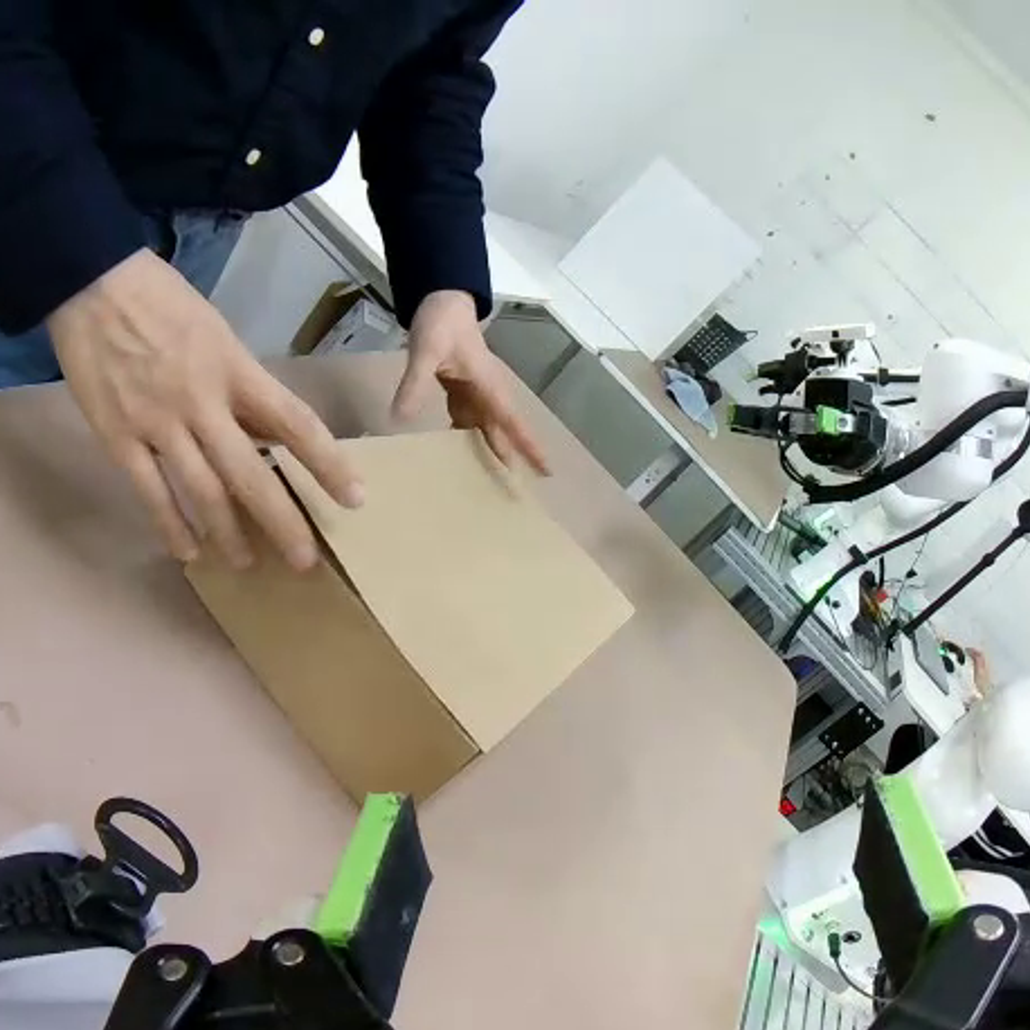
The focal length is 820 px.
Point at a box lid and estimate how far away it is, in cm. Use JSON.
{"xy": [482, 590], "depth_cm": 46.0}
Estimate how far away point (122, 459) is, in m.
0.329
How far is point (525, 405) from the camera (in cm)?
97.5
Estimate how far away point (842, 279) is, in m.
3.065
